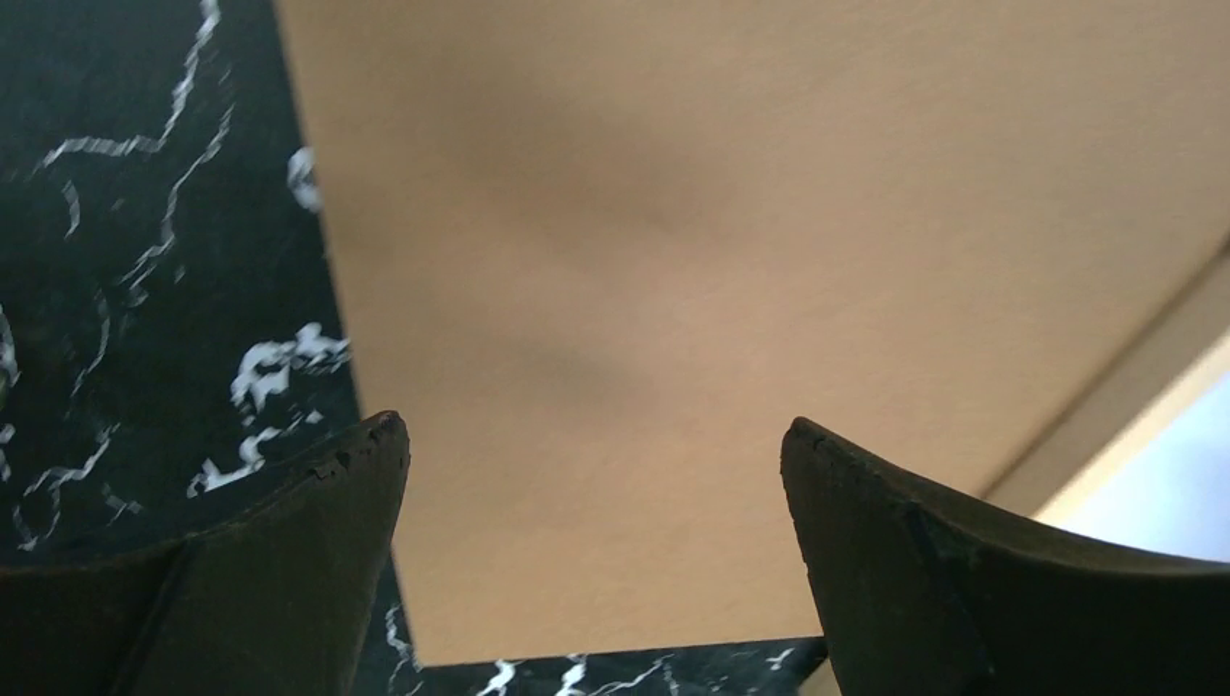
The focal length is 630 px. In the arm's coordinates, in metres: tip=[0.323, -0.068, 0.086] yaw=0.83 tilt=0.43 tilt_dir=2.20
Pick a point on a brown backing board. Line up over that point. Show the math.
Brown backing board: pixel (711, 218)
Where the gripper would land: (578, 317)
Offset right in the image ≈ 0.042 m
Offset up in the image ≈ 0.033 m
Image right, in the arm's axes = (cos(yaw), sin(yaw)) = (cos(0.83), sin(0.83)) = (0.675, 0.738)
Image up, in the arm's axes = (-sin(yaw), cos(yaw)) = (-0.738, 0.675)
Move = offset right * image right + offset up * image up = 0.042 * (0.675, 0.738) + 0.033 * (-0.738, 0.675) = (0.004, 0.053) m
Target = tip + move = (0.323, -0.068) + (0.004, 0.053) = (0.327, -0.015) m
Distance to move = sqrt(0.004^2 + 0.053^2) = 0.053 m
Lined up to begin with (within 0.02 m)? 0.053 >= 0.02, so no
